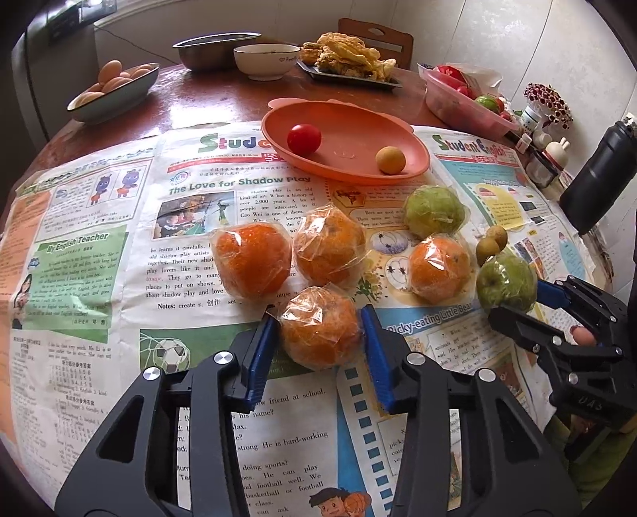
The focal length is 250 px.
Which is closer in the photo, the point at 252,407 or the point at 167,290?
the point at 252,407

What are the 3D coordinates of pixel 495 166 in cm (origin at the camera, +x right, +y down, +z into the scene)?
(27.4, -13.6, 29.0)

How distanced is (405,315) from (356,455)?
87 mm

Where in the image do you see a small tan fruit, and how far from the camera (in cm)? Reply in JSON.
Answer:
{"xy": [390, 160], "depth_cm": 19.8}

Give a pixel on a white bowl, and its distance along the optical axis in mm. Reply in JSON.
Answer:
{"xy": [267, 60], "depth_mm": 284}

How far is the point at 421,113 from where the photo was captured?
13.70 inches

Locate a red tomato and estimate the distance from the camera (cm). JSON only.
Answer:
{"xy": [305, 138], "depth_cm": 19.0}

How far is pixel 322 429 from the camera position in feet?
0.32

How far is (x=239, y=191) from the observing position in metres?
0.17

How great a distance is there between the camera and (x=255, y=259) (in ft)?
0.35

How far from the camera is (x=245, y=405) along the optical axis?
0.07 meters

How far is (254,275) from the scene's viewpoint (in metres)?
0.11

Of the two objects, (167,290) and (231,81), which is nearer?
(167,290)

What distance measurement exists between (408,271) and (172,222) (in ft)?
0.53

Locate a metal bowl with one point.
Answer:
(217, 50)

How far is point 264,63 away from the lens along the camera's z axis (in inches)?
11.43

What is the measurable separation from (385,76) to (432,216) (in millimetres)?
411

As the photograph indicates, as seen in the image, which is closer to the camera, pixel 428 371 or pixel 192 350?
pixel 428 371

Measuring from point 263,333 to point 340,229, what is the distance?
0.07 m

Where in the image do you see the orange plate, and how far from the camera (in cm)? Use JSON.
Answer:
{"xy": [346, 119], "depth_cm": 24.2}

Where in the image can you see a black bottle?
(601, 175)

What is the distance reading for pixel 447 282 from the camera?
0.12m

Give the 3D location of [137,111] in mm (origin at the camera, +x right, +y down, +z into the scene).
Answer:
(-276, -219, 250)
